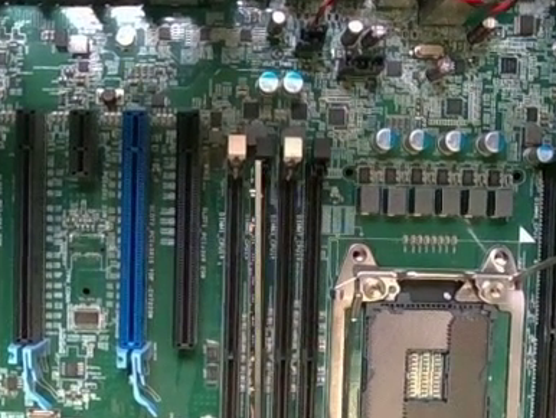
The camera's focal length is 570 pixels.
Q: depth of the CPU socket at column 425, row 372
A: about 23.0 centimetres
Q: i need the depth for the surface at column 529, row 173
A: about 23.7 centimetres
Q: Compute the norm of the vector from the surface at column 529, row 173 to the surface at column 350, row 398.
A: about 11.4 centimetres
